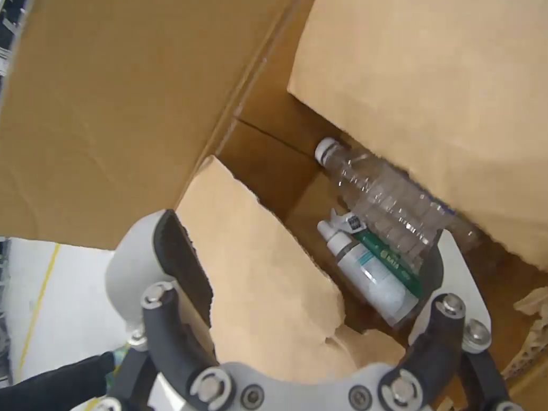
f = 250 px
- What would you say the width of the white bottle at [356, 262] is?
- It measures about 4 cm.
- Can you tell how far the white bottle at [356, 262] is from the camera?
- The depth is 26 cm.
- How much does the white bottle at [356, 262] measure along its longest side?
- I'd guess 13 cm.
